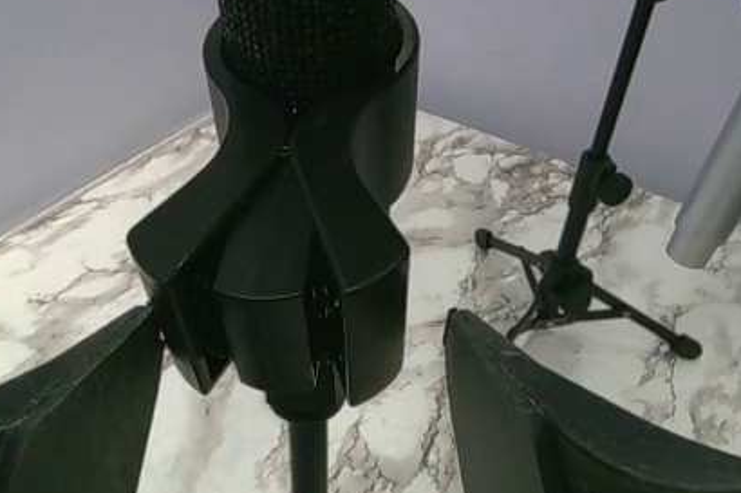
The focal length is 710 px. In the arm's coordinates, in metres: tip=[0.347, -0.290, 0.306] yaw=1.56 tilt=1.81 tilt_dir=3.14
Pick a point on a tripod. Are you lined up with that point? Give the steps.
Tripod: pixel (566, 289)
Where the gripper would land if lowered vertically: (301, 328)
Offset right in the picture ~ 0.175 m
Offset up in the picture ~ 0.267 m
Picture right, in the arm's axes = (cos(yaw), sin(yaw)) = (cos(1.56), sin(1.56)) = (0.011, 1.000)
Picture up, in the arm's axes = (-sin(yaw), cos(yaw)) = (-1.000, 0.011)
Move = offset right * picture right + offset up * picture up = 0.175 * (0.011, 1.000) + 0.267 * (-1.000, 0.011) = (-0.265, 0.178) m
New position = tip + move = (0.347, -0.290) + (-0.265, 0.178) = (0.082, -0.112) m
Length of the move = sqrt((-0.265)**2 + 0.178**2) = 0.319 m
Lined up (within 0.02 m)? 0.319 >= 0.02, so no
